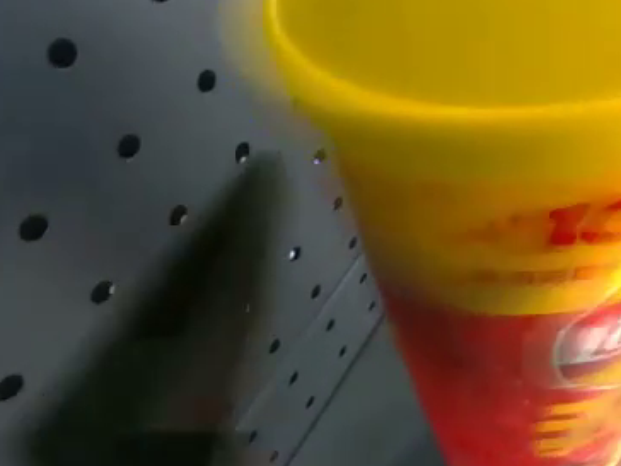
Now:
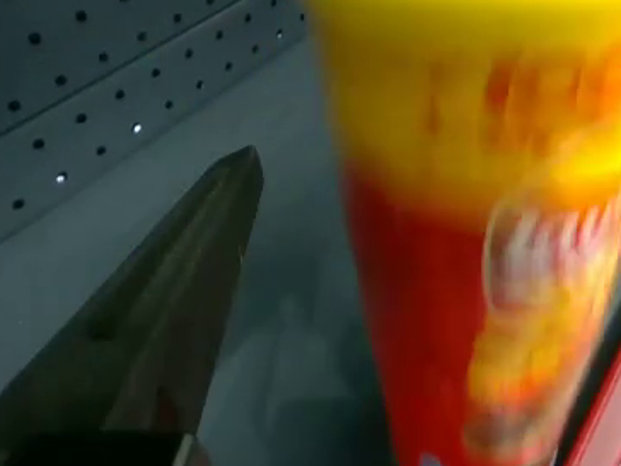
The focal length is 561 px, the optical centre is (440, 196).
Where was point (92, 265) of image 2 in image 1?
out of view
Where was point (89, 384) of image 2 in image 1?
on the gripper
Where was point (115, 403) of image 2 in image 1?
on the gripper
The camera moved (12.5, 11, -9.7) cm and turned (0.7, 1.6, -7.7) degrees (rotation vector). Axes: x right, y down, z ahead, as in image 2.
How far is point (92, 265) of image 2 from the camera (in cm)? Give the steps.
Match in image 1: out of view, so can't triangulate
Estimated depth ≈ 28.8 cm
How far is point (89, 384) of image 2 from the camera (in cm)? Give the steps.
Match in image 1: it moves with the camera, so can't triangulate
Estimated depth ≈ 7.0 cm
